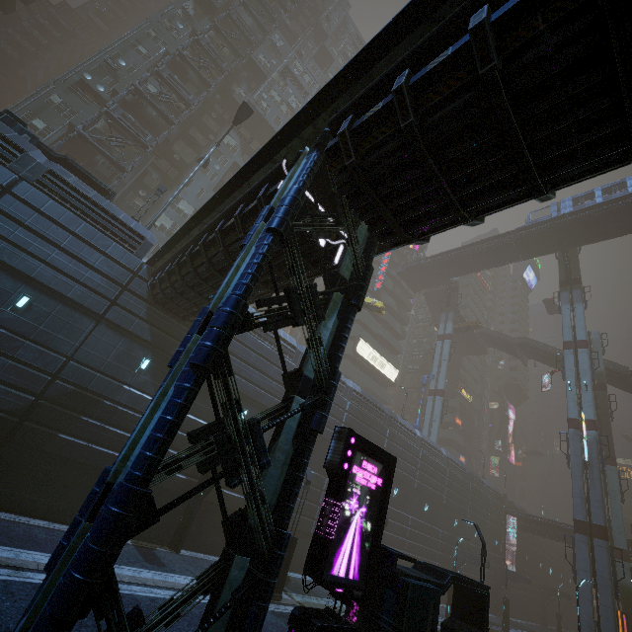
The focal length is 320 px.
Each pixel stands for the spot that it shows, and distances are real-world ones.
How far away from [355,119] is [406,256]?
55874 millimetres

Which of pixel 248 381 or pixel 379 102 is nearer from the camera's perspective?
pixel 379 102

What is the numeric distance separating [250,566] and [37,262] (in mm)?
15894

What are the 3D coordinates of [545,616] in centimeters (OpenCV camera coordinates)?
(3349, 4386, 4609)

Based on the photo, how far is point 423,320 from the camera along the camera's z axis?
69188mm

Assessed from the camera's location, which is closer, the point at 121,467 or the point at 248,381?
the point at 121,467

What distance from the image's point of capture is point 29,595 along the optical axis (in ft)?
26.2

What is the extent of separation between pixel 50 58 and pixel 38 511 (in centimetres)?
7386

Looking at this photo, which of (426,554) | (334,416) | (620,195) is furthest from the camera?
(620,195)

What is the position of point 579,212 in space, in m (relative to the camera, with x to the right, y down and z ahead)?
(30.97, -12.14, 37.19)

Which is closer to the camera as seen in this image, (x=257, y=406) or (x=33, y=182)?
(x=33, y=182)

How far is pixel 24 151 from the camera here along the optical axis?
14734 millimetres

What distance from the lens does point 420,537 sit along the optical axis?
2983 cm

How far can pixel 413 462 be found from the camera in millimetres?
30984

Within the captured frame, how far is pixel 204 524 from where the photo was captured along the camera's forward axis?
17359 millimetres

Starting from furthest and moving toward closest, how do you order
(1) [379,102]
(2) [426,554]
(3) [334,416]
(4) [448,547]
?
(4) [448,547] > (2) [426,554] > (3) [334,416] > (1) [379,102]

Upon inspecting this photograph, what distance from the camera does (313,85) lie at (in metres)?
48.4

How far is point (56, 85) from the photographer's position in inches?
1104

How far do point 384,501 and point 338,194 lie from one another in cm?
816

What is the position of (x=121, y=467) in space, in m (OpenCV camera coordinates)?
(-2.84, 2.22, 4.62)

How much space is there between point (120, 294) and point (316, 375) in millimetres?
14464

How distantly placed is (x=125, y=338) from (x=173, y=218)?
21.1 metres

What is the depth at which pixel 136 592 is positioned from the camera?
1026 centimetres
